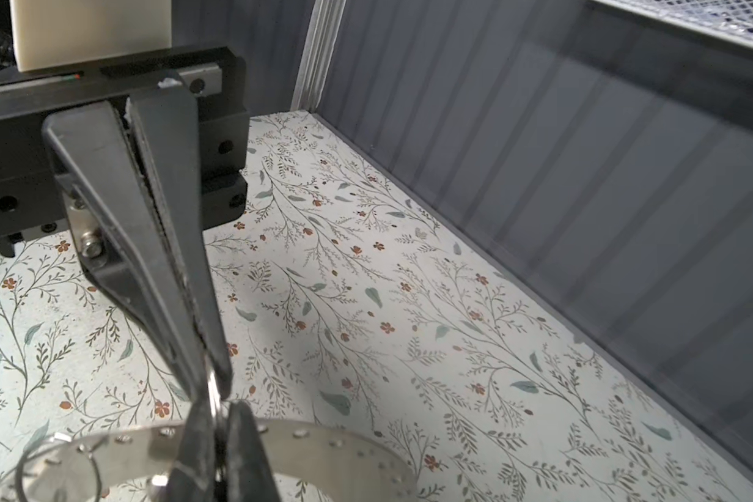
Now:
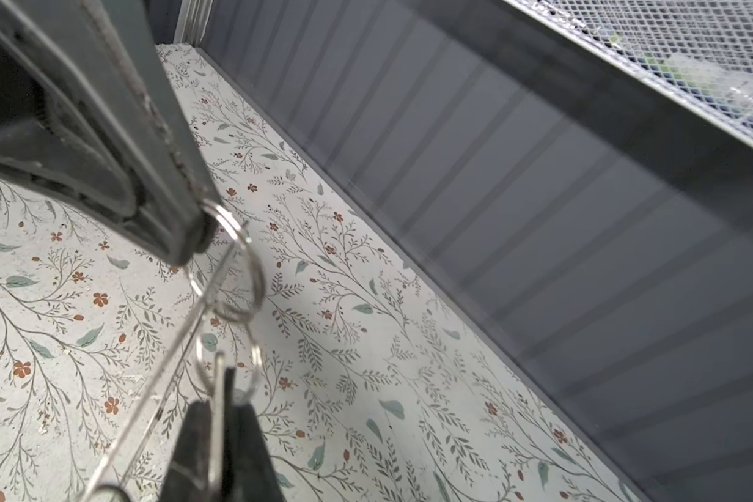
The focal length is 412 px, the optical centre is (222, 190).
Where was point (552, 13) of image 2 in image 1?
[751, 31]
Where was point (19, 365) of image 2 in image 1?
[159, 405]
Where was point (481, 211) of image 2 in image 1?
[681, 274]
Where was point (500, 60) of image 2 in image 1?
[682, 94]
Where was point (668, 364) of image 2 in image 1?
out of view
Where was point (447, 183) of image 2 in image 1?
[624, 241]
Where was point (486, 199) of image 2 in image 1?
[687, 260]
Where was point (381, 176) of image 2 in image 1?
[531, 234]
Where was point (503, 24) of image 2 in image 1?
[680, 53]
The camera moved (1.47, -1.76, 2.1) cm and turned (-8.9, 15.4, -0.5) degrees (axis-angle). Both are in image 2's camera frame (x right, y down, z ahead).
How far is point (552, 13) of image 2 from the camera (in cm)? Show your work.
Same point in image 1: (751, 31)
Lens distortion: small, but non-square pixels can throw off triangulation
Depth by eye ≈ 38.8 cm
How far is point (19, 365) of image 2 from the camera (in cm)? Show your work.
Same point in image 1: (159, 405)
Lens distortion: small, but non-square pixels can throw off triangulation
Depth by eye ≈ 38.0 cm
